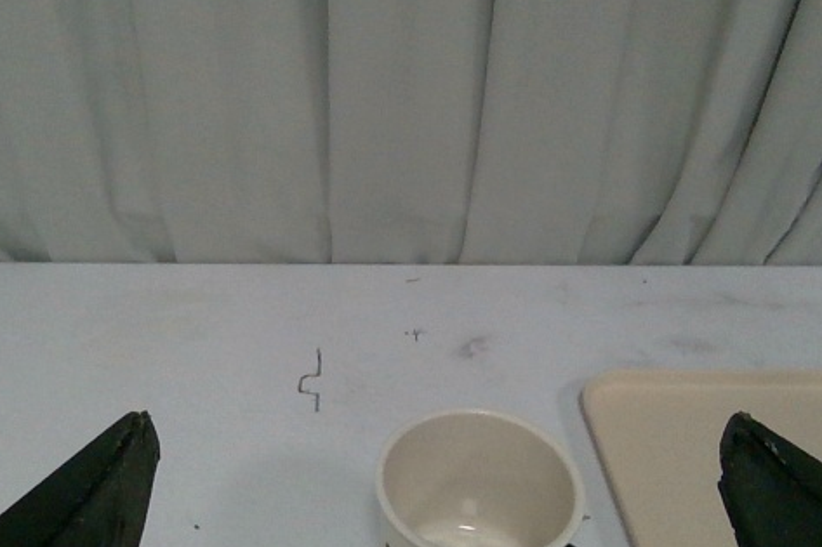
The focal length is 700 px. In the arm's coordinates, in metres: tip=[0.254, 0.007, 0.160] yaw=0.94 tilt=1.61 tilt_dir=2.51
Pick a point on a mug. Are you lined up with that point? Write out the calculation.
Mug: pixel (475, 542)
Going straight down, the gripper lands: below the picture
Error right in the picture ~ 0.061 m
Error up in the picture ~ 0.188 m
Picture right, in the arm's axes = (cos(yaw), sin(yaw)) = (cos(0.94), sin(0.94)) = (0.590, 0.808)
Picture up, in the arm's axes = (-sin(yaw), cos(yaw)) = (-0.808, 0.590)
Move = error right * picture right + error up * picture up = 0.061 * (0.590, 0.808) + 0.188 * (-0.808, 0.590) = (-0.116, 0.160) m
Target = tip + move = (0.254, 0.007) + (-0.116, 0.160) = (0.138, 0.167) m
Length of the move = sqrt((-0.116)**2 + 0.160**2) = 0.198 m
Lined up (within 0.02 m)? 0.198 >= 0.02, so no
